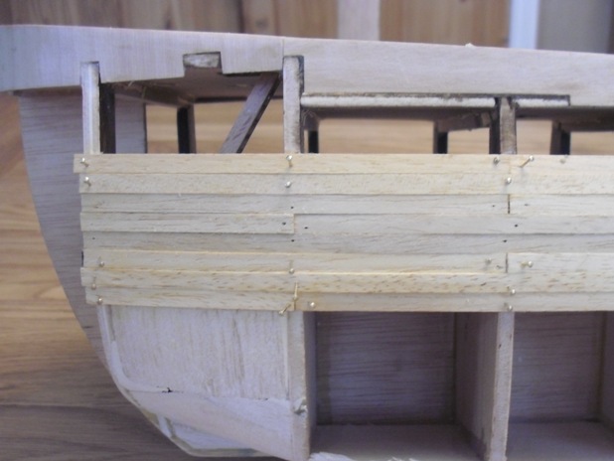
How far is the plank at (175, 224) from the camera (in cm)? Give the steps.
Edges: (80, 223), (295, 224)
Actual size ≈ 6.6 cm
Apparent size = sqrt((295 - 80)^2 + (224 - 223)^2) = 215 px
Focal length ≈ 870 px
Distance from the camera = focal length * actual size / apparent size = 870 * 6.6 / 215 = 26.7 cm
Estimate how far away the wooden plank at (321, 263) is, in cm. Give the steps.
Edges: (82, 258), (507, 266)
Actual size ≈ 13.0 cm
Apparent size = sqrt((507 - 82)^2 + (266 - 258)^2) = 425 px
Distance from the camera = focal length * actual size / apparent size = 870 * 13.0 / 425 = 26.6 cm
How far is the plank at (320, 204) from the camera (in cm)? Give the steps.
Edges: (82, 204), (507, 204)
Actual size ≈ 12.9 cm
Apparent size = 507 - 82 = 425 px
Distance from the camera = focal length * actual size / apparent size = 870 * 12.9 / 425 = 26.4 cm
